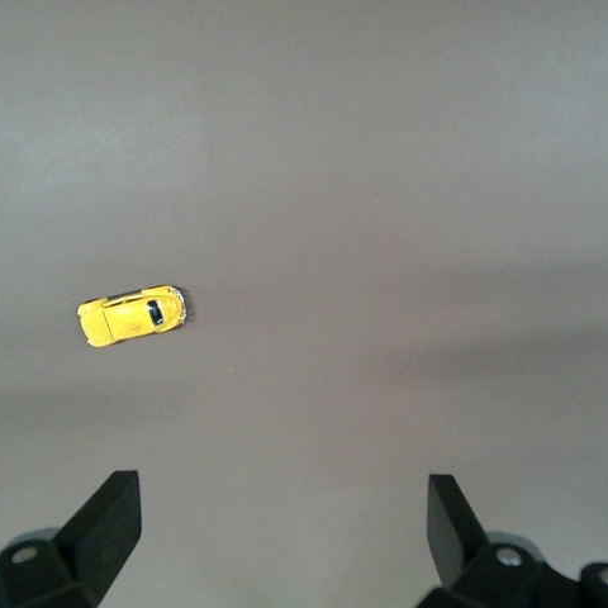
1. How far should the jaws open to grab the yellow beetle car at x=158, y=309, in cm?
The yellow beetle car at x=158, y=309: about 4.4 centimeters.
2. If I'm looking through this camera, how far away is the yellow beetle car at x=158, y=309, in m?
About 0.487 meters.
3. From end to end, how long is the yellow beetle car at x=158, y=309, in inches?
I make the yellow beetle car at x=158, y=309 about 4.3 inches.
